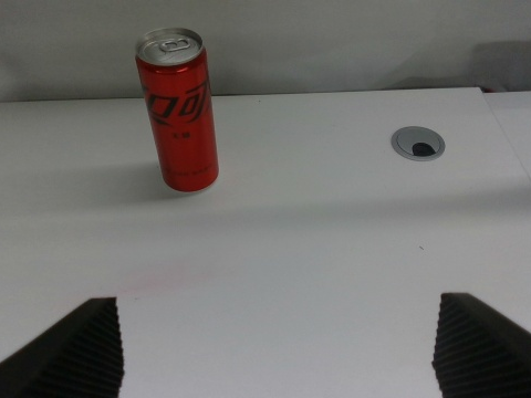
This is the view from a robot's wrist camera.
how far ahead of the gripper tips is the red can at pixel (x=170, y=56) along its axis
Tell me briefly.
=> 0.306 m from the fingertips.
In the eye-in-hand camera, how far vertically is the red can from the gripper's approach line? Tell me briefly.
=> The red can is 0.043 m up.
Relative to my fingertips, how far to the side is the red can? Tell me briefly.
=> Roughly 0.077 m left.
